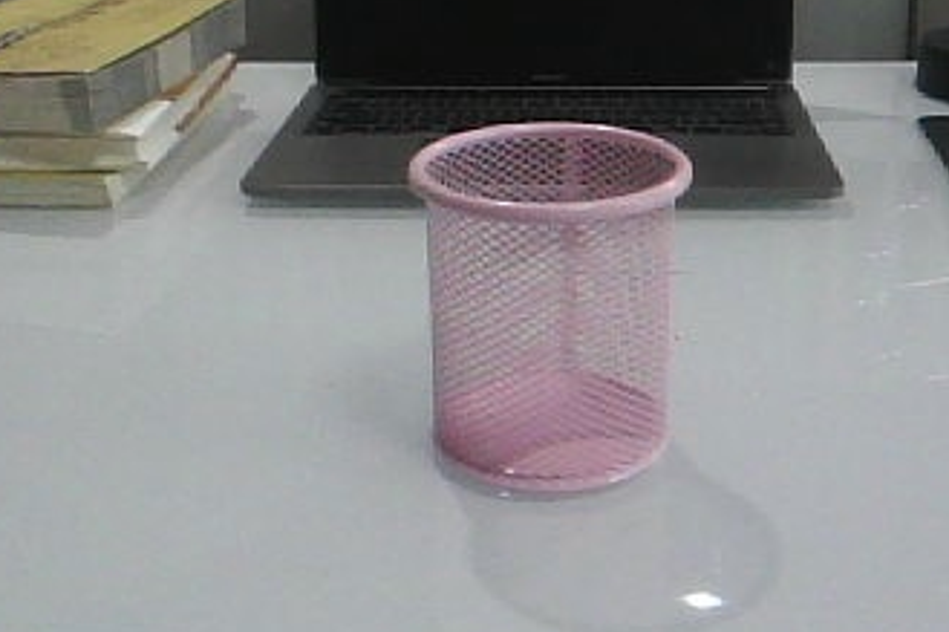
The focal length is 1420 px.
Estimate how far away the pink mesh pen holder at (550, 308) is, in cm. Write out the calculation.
Real size ~ 13.0 cm
Endpoints: (550, 122), (550, 494)
Size in pixels = 494 - 122 = 372 px
Distance = focal length * real size / size in pixels = 1420 * 13.0 / 372 = 49.6 cm
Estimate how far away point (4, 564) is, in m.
0.426
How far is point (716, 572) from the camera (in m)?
0.420
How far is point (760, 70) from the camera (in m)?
0.884
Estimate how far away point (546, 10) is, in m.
0.887
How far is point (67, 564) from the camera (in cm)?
42.7
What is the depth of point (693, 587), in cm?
41.4
